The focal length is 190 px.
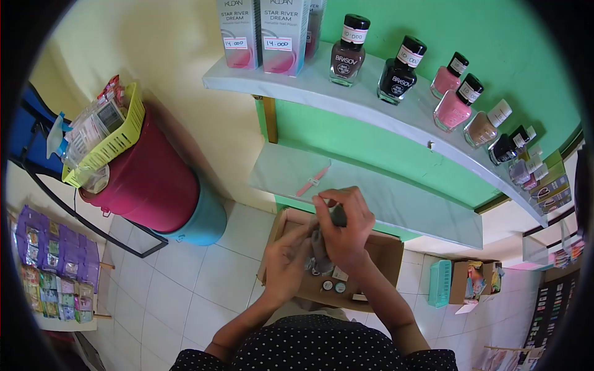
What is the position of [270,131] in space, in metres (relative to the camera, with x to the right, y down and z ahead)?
(-0.053, -0.116, 0.354)

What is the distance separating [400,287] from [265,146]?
101.3cm

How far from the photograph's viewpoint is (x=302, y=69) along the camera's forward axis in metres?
0.14

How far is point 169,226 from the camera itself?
55.6 centimetres

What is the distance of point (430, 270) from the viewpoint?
878mm

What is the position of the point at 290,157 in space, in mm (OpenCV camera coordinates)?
(-15, -69, 373)

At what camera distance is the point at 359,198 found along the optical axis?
0.705 feet

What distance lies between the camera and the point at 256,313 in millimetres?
229

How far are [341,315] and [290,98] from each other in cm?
68.4

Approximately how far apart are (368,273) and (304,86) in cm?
26.0

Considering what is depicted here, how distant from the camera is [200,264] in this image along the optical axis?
0.87m

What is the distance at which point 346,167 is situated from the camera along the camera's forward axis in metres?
0.36

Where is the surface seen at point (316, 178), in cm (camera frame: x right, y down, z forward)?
(3.3, -2.5, 35.1)

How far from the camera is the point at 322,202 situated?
22.7cm

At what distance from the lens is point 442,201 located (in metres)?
0.35

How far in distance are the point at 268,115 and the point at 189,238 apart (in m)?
0.63
